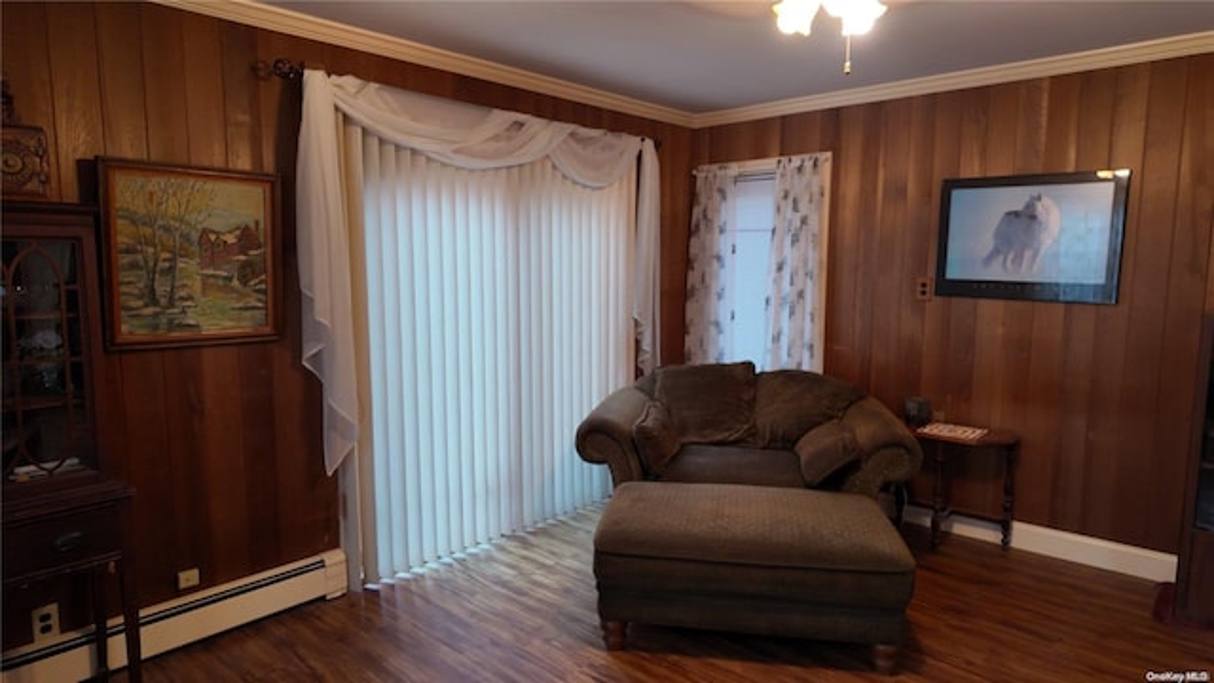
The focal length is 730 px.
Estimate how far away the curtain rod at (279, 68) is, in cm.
282.0
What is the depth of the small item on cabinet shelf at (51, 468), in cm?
222.2
